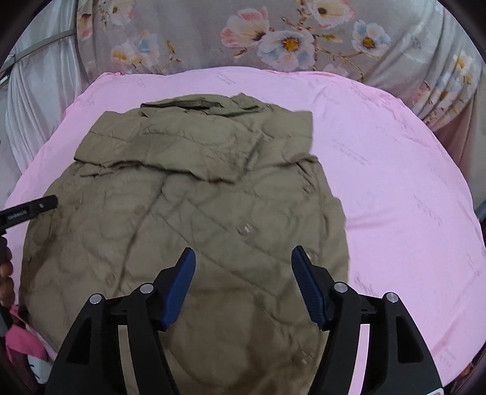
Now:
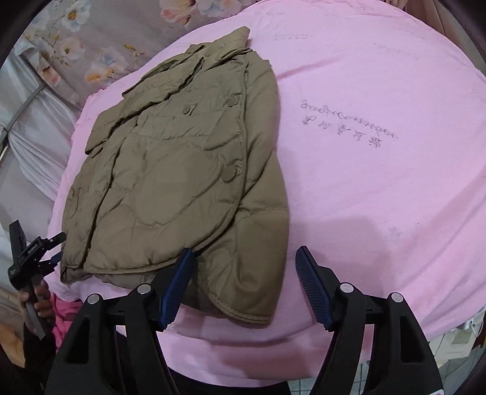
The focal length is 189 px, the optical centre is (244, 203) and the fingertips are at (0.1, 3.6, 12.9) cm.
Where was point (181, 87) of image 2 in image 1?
[238, 179]
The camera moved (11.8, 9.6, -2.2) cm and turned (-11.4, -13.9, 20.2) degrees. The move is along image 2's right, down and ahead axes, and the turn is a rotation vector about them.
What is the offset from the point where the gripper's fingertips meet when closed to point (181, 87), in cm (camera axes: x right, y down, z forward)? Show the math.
Same point in image 1: (238, 179)
Lens distortion: too large to triangulate
Depth ≈ 23.8 cm
Right of the camera ≈ -9.6 cm
Down from the camera ≈ -17.9 cm
Offset = (right, down, depth) − fingertips = (-9.6, -17.9, 23.8) − (0.1, 3.6, 12.9) = (-9.7, -21.5, 10.9) cm
Would closing now pinch that exact spot? no
